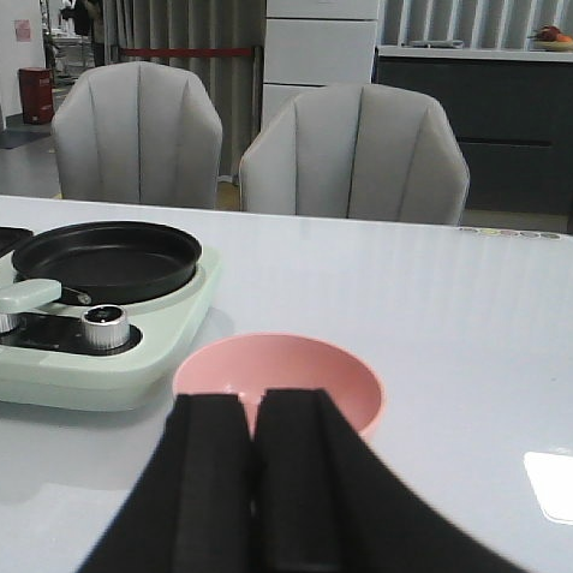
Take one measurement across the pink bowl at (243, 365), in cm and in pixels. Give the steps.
Physical size ~ 13.0 cm
Edges: (176, 373), (382, 391)
Size in pixels = sqrt((382 - 176)**2 + (391 - 373)**2) = 207 px
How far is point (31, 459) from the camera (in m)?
0.39
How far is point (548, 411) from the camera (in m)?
0.45
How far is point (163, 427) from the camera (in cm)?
41.6
